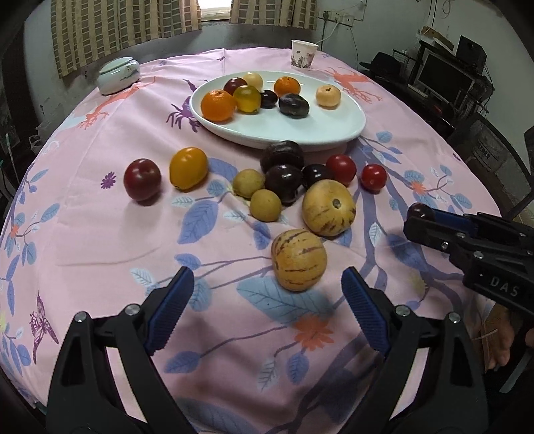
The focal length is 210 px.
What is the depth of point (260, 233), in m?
0.167
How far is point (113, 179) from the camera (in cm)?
19.4
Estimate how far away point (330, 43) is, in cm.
91.9
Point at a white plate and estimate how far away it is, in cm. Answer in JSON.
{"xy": [325, 128], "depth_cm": 26.3}
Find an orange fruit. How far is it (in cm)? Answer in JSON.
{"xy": [217, 104], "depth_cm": 22.7}
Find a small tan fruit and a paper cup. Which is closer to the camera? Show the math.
Small tan fruit: at (329, 207), depth ≈ 15.2 cm
Paper cup: at (303, 51), depth ≈ 40.2 cm
Compare the depths: 15.2 < 40.2
Answer: small tan fruit
